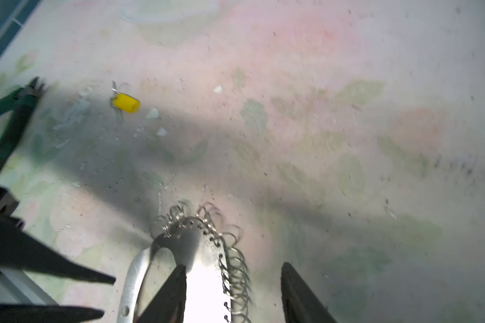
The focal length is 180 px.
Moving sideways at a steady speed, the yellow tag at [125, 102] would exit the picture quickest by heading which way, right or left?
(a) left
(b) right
a

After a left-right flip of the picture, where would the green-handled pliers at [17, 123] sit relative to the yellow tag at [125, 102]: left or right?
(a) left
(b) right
b

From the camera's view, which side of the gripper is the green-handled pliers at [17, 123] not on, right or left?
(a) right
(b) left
a

